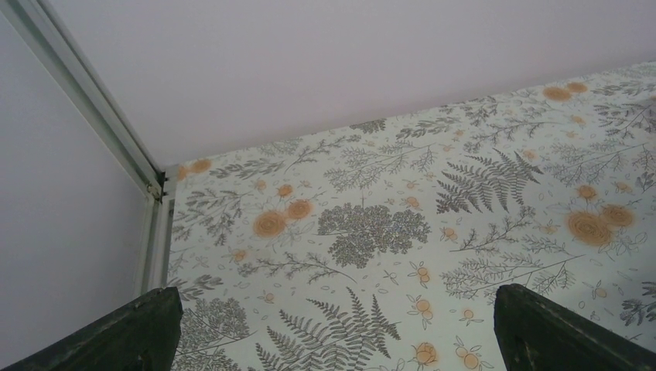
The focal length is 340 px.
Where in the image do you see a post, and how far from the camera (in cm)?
(85, 108), 39.5 cm
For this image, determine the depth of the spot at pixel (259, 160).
~48.7 cm
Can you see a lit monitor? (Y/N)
N
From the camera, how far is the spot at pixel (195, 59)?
~41.4 cm
